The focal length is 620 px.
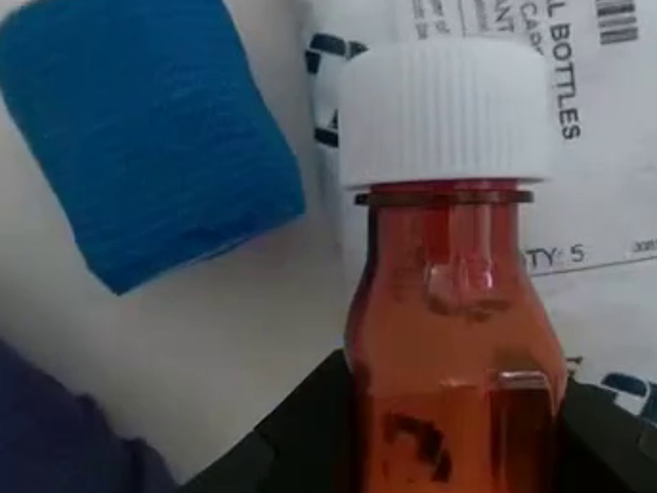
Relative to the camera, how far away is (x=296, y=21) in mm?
147

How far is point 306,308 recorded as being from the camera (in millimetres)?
153

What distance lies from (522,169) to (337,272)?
79mm

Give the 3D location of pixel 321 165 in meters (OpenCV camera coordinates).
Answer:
(-0.001, -0.020, 0.152)

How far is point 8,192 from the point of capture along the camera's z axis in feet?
0.47

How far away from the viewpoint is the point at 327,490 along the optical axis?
66 mm

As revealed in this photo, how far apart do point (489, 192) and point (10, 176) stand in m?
0.11

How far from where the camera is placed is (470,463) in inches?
2.87

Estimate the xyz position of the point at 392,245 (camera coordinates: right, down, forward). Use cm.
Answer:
(0.8, 0.0, 8.0)

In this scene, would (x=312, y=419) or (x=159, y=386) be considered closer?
(x=312, y=419)

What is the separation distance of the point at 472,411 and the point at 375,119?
0.04 meters

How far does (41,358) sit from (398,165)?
0.11 m

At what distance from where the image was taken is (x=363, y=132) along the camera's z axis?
8.1cm

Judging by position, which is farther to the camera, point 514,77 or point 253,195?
point 253,195

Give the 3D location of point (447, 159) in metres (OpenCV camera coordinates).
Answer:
(0.015, -0.011, 0.076)

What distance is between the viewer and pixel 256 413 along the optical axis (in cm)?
15.2

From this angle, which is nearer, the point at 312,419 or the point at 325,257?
the point at 312,419

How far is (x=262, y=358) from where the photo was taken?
0.15 m

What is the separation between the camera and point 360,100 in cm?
8.1
